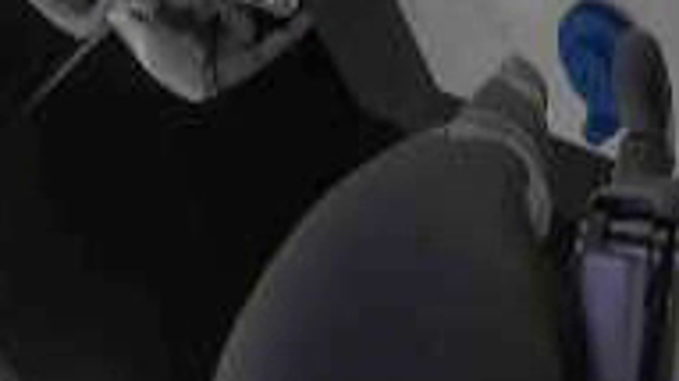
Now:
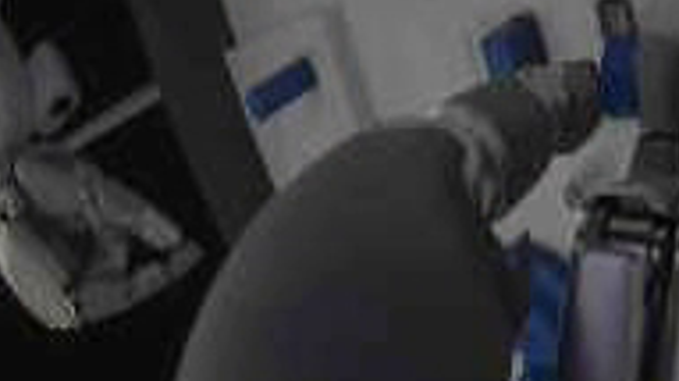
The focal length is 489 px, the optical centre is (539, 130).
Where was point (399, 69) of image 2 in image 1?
out of view
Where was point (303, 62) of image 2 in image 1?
out of view
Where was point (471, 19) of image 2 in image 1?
out of view
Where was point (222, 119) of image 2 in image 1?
out of view
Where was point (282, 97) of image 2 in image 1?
out of view
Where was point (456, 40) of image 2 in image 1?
out of view
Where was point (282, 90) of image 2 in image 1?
out of view
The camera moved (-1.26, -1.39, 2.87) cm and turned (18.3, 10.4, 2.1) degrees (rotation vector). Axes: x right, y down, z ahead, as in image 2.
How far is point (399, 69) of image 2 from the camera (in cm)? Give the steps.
Same point in image 1: out of view, so can't triangulate
Depth ≈ 22.2 cm
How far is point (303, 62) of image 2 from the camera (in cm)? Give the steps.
Same point in image 1: out of view, so can't triangulate
Depth ≈ 23.8 cm
